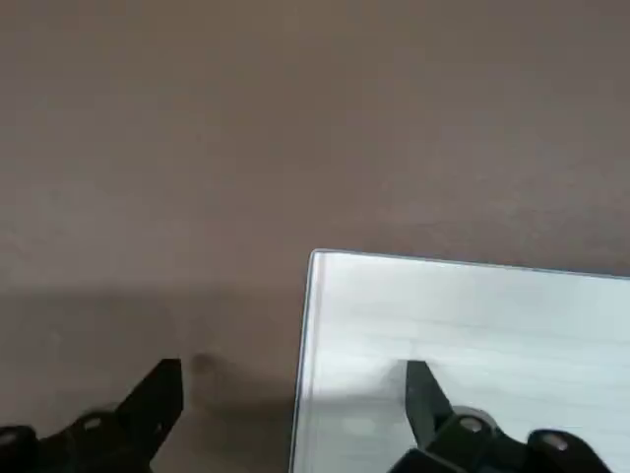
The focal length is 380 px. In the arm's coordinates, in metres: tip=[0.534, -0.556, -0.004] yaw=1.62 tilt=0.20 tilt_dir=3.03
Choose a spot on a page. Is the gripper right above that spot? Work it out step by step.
Page: pixel (472, 315)
Going straight down, the gripper lands at: (296, 365)
Gap right in the picture ≈ 0.069 m
Gap up in the picture ≈ 0.021 m
Picture right, in the arm's axes = (cos(yaw), sin(yaw)) = (cos(1.62), sin(1.62)) = (-0.049, 0.999)
Picture up, in the arm's axes = (-sin(yaw), cos(yaw)) = (-0.999, -0.049)
Move = gap right × picture right + gap up × picture up = 0.069 × (-0.049, 0.999) + 0.021 × (-0.999, -0.049) = (-0.024, 0.068) m
New position = tip + move = (0.534, -0.556) + (-0.024, 0.068) = (0.510, -0.488) m
Length of the move = √((-0.024)² + 0.068²) = 0.072 m
Lined up (within 0.02 m)? 0.072 ≥ 0.02, so no
